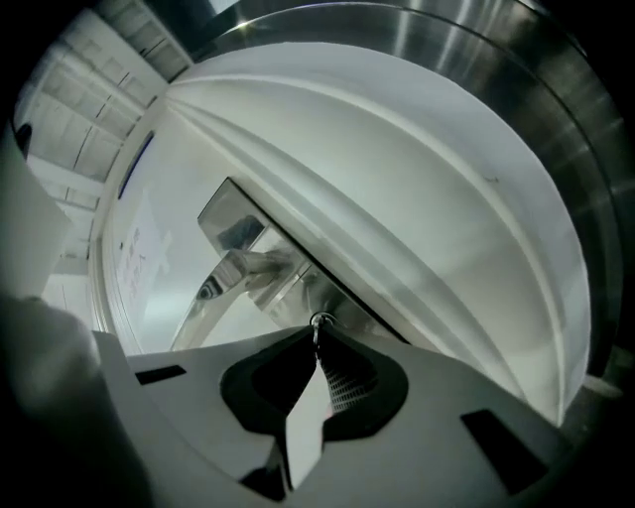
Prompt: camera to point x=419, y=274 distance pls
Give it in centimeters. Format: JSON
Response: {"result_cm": 9}

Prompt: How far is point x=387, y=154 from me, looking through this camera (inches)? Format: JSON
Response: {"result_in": 3}

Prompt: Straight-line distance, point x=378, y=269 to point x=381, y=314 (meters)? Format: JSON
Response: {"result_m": 0.05}

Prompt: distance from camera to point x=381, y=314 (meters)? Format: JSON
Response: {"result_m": 0.12}

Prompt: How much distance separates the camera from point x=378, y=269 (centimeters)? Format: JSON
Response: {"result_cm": 10}

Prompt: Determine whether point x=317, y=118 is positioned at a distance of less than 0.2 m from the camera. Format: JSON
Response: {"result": true}

